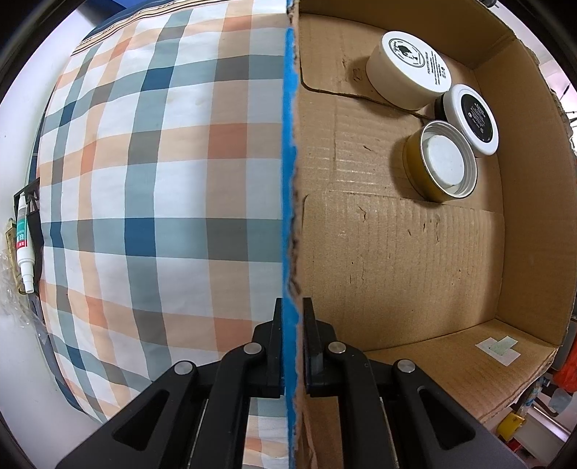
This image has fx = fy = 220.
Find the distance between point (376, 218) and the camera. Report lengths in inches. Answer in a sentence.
Relative to the camera, point (376, 218) sits at a depth of 6.0 in.
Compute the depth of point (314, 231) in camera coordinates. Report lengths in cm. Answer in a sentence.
The distance between the lens and point (314, 231) is 14.9 cm.
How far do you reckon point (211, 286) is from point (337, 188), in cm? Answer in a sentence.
The actual distance between point (211, 286) and point (337, 188) is close to 11.3 cm.
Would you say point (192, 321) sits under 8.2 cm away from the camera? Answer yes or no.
no
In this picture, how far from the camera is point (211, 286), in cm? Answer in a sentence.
Along the camera's viewing axis, point (211, 286) is 15.2 cm out.
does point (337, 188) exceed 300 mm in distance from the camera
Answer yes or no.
no
